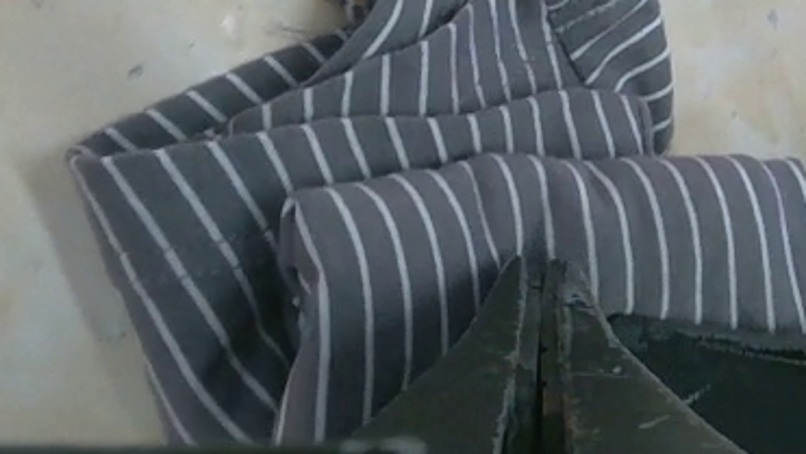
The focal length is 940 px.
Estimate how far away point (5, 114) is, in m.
0.14
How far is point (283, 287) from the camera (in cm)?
14.3
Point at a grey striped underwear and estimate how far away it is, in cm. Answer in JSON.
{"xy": [318, 198], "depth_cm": 13.7}
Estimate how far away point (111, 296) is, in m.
0.14
